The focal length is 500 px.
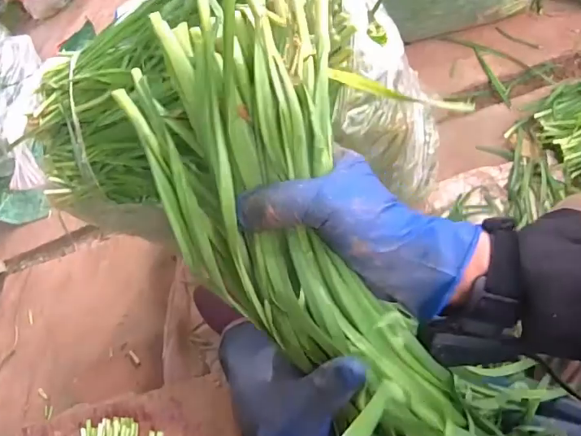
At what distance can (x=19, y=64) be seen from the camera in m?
1.78

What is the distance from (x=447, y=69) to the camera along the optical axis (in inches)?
43.44

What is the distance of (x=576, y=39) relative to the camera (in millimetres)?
1007

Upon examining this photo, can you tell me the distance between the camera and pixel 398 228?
279 millimetres

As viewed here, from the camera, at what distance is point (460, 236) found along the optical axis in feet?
0.90

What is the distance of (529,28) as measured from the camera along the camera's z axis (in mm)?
1059

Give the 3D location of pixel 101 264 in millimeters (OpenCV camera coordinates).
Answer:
(-525, 133, 1321)

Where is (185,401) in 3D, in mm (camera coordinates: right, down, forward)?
(-133, 238, 604)

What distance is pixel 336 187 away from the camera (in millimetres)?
282

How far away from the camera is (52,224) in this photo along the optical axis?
4.822 ft

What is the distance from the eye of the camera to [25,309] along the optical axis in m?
1.37

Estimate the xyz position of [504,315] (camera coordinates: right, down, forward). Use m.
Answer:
(0.125, 0.057, 0.268)
